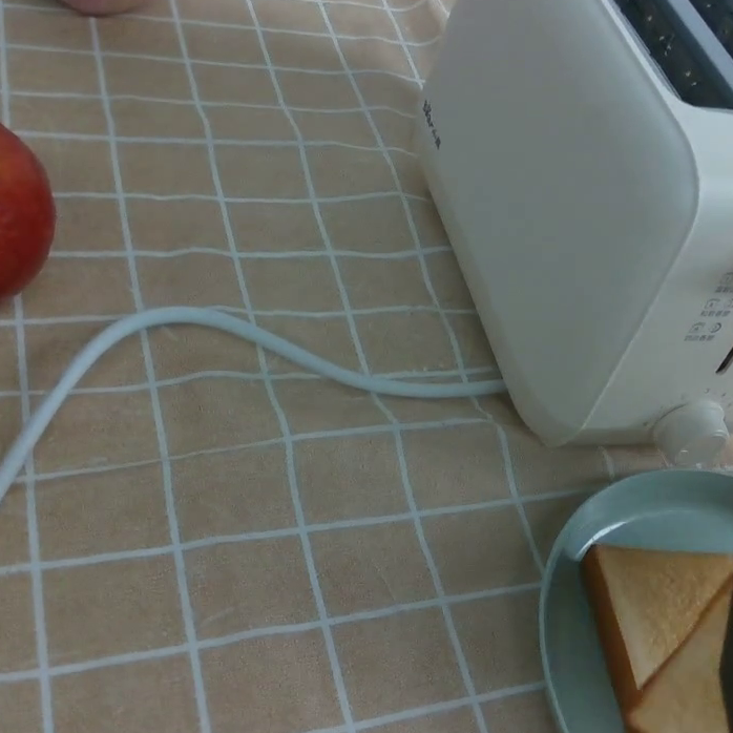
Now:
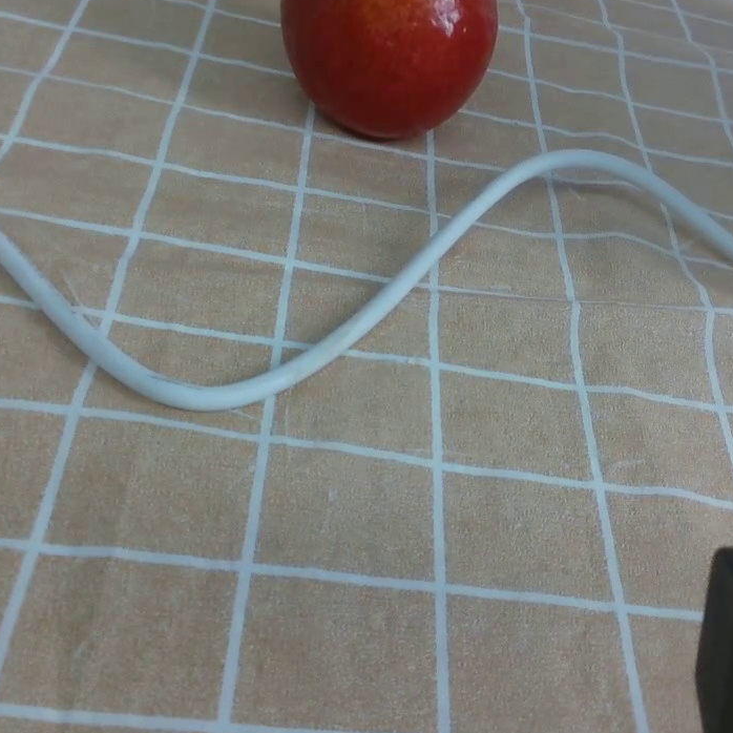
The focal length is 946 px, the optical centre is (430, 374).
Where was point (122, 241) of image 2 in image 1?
out of view
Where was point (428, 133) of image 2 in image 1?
[15, 297]
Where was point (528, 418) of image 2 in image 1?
[128, 595]
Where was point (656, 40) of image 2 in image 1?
[250, 112]
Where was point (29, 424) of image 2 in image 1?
out of view
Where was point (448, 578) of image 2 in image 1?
out of view
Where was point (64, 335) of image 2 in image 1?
out of view
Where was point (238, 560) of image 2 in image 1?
out of view
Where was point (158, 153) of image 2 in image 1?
out of view
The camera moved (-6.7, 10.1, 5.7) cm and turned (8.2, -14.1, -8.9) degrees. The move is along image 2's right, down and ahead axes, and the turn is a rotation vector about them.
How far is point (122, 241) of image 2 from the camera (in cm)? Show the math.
Match in image 1: out of view, so can't triangulate
Depth by eye ≈ 28.1 cm
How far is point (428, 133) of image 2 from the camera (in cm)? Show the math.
Match in image 1: (15, 297)
Lens distortion: small
Corrected for the turn = (15, 297) rotated by (-8.2, 14.1, 8.9) degrees = (276, 392)
Shift in y = 392 − 133 = 259 px
Pixels from centre = 392 − 374 = 18 px
Depth = (focal length × move down − pixels from centre × move ahead) / shift = (946 × 10.1 − 18 × 5.7) / 259 = (9554.6 − 102.6) / 259 = 9452 / 259 = 36.5 cm
